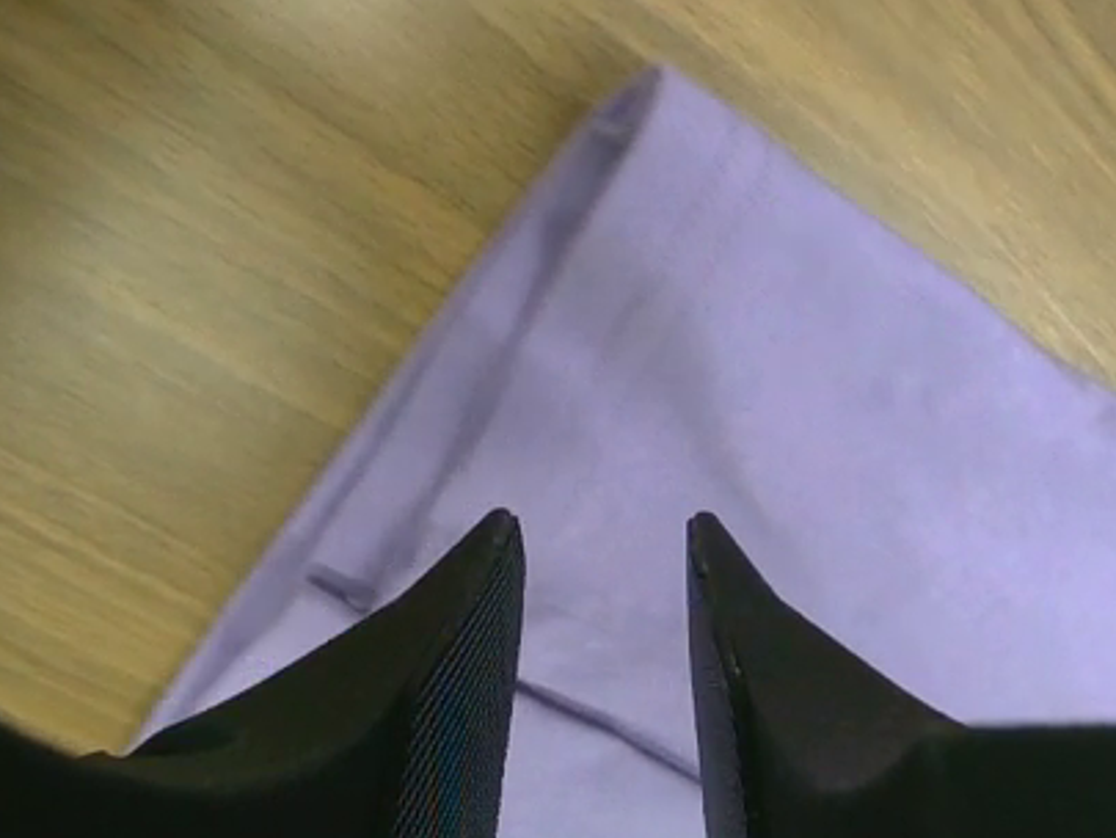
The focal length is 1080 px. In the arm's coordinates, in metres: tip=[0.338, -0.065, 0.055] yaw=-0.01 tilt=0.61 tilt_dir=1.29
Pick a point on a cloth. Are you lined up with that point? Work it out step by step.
Cloth: at (687, 334)
Going straight down, the gripper lands at: (563, 445)
Offset right in the image ≈ 0.022 m
Offset up in the image ≈ 0.019 m
Image right, in the arm's axes = (cos(yaw), sin(yaw)) = (cos(-0.01), sin(-0.01)) = (1.000, -0.010)
Image up, in the arm's axes = (-sin(yaw), cos(yaw)) = (0.010, 1.000)
Move = offset right × image right + offset up × image up = 0.022 × (1.000, -0.010) + 0.019 × (0.010, 1.000) = (0.022, 0.019) m
Goal = tip + move = (0.338, -0.065) + (0.022, 0.019) = (0.360, -0.046) m
Distance to move = √(0.022² + 0.019²) = 0.029 m
Lined up (within 0.02 m)? 0.029 ≥ 0.02, so no
